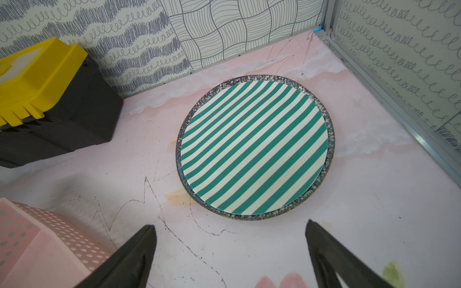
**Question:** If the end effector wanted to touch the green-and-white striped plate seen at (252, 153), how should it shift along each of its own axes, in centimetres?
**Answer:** In the end effector's own frame, reaching the green-and-white striped plate seen at (252, 153) takes a move of 3.8 cm to the right, 5.2 cm down and 17.3 cm forward.

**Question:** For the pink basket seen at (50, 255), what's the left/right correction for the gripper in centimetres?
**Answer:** Roughly 31.8 cm to the left for the pink basket seen at (50, 255).

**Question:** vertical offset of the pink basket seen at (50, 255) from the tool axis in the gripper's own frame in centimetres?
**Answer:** Roughly 21.1 cm down.

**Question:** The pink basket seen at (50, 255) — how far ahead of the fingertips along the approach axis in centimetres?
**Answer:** 10.6 cm from the fingertips.

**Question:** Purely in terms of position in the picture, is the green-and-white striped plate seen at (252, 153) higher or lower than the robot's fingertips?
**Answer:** The green-and-white striped plate seen at (252, 153) is higher in the picture.

